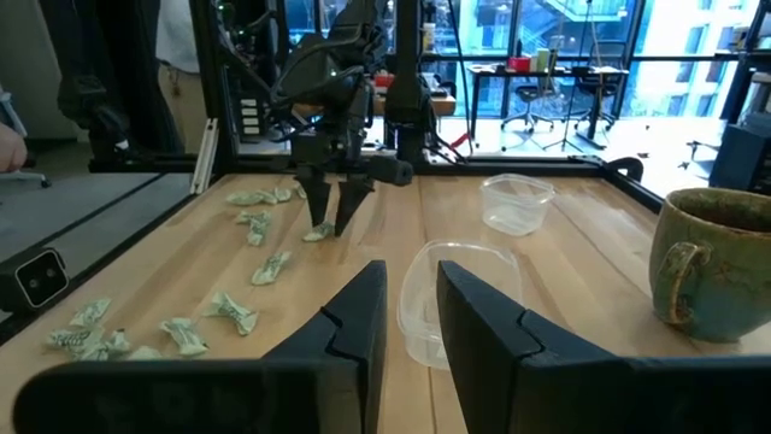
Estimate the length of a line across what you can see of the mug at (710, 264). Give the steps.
Actual span: about 13.3 cm
Edges: (710, 188), (710, 340)
Span in pixels = 340 - 188 = 152 px
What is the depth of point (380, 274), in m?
0.096
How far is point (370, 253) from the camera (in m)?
0.478
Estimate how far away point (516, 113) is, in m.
3.953
